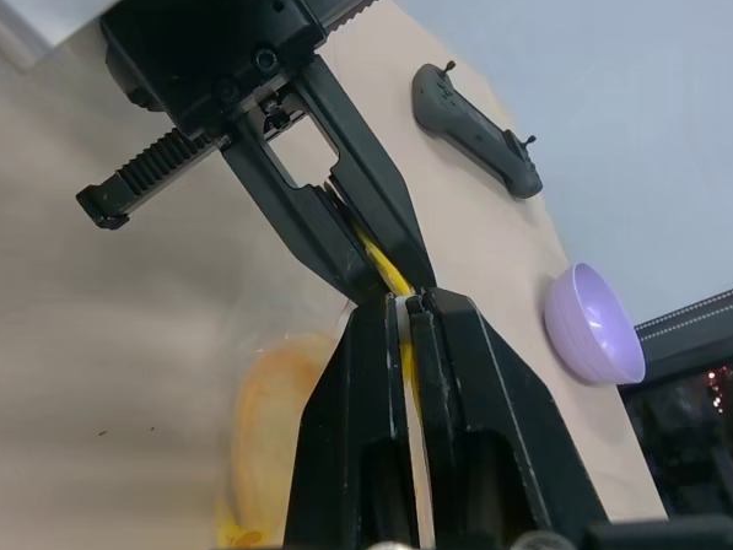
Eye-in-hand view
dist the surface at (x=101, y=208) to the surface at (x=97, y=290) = 7 cm.
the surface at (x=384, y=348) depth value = 7 cm.
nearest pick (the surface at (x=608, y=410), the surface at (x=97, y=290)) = The surface at (x=97, y=290).
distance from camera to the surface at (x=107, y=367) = 19 cm.
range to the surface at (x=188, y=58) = 11 cm.
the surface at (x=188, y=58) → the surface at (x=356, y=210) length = 5 cm.
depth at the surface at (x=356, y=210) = 13 cm.
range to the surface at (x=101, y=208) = 14 cm.
